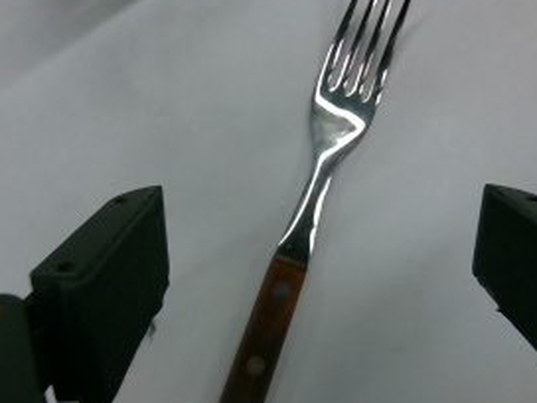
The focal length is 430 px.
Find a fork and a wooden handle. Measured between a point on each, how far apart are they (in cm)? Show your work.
Fork: pixel (354, 72), depth: about 16.3 cm
Wooden handle: pixel (257, 354), depth: about 14.9 cm
Gap in the image plane: about 10.8 cm
Depth gap = 16.3 - 14.9 = 1.4 cm
Total distance = sqrt(gap in the image plane^2 + depth gap^2) = sqrt(10.8^2 + 1.4^2) = 10.9 cm
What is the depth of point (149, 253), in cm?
8.7
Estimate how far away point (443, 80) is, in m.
0.16
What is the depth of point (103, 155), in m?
0.16
